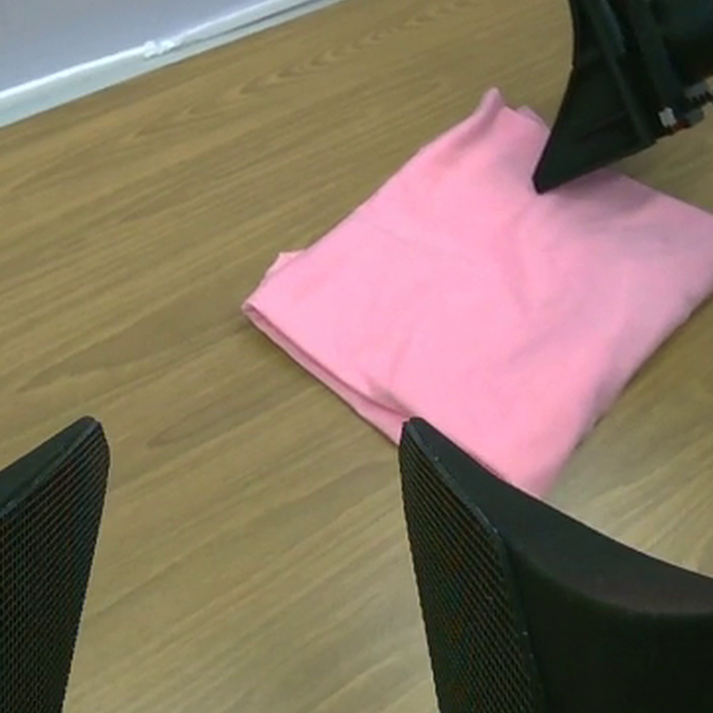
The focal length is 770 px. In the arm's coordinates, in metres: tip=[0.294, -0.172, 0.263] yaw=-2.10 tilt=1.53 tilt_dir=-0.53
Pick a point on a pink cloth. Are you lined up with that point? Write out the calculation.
Pink cloth: pixel (493, 310)
Spot straight below the gripper: (281, 708)
Error right in the picture ≈ 0.132 m
Error up in the picture ≈ 0.223 m
Picture right, in the arm's axes = (cos(yaw), sin(yaw)) = (cos(-2.10), sin(-2.10)) = (-0.505, -0.863)
Picture up, in the arm's axes = (-sin(yaw), cos(yaw)) = (0.863, -0.505)
Move = error right × picture right + error up × picture up = 0.132 × (-0.505, -0.863) + 0.223 × (0.863, -0.505) = (0.126, -0.227) m
Target = tip + move = (0.294, -0.172) + (0.126, -0.227) = (0.420, -0.399) m
Distance to move = √(0.126² + (-0.227)²) = 0.260 m
Lined up (within 0.02 m)? 0.260 ≥ 0.02, so no
